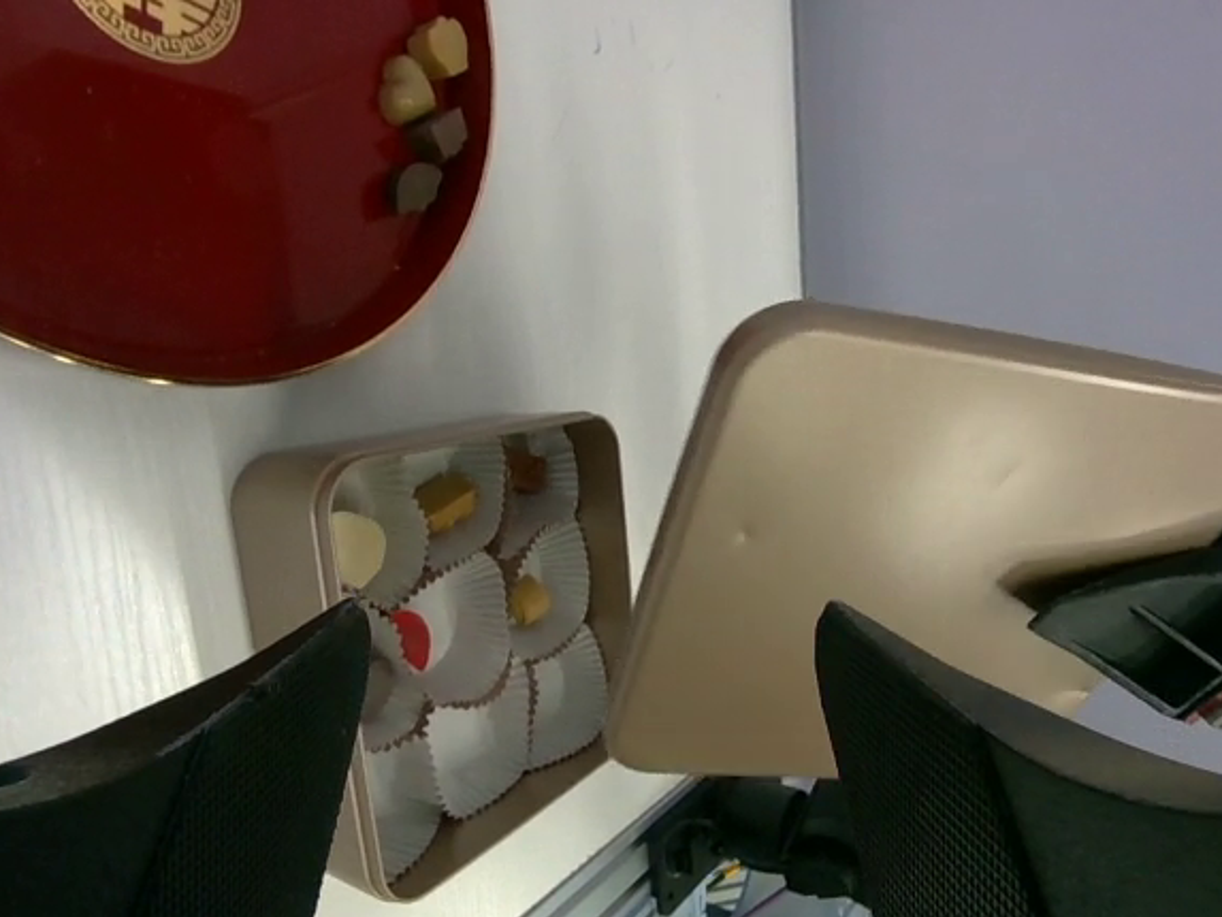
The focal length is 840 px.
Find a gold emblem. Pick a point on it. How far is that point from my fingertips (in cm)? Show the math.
Where the fingertips would meet: at (591, 619), depth: about 14.9 cm
Gold emblem: at (165, 30), depth: about 29.6 cm
Forward = object depth - fingertip depth = 29.6 - 14.9 = 14.7 cm
Right of the fingertips: about -15.5 cm
Down from the fingertips: about -19.1 cm
Total distance = sqrt(forward^2 + right^2 + down^2) = sqrt(14.7^2 + (-15.5)^2 + (-19.1)^2) = 28.7 cm
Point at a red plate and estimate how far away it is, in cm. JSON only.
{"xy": [154, 171], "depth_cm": 29.5}
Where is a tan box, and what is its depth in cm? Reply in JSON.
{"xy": [282, 491], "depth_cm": 30.8}
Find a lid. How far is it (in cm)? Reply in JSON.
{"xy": [909, 470], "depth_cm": 24.2}
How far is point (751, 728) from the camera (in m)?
0.298
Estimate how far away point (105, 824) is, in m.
0.069
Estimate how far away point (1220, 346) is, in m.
0.667
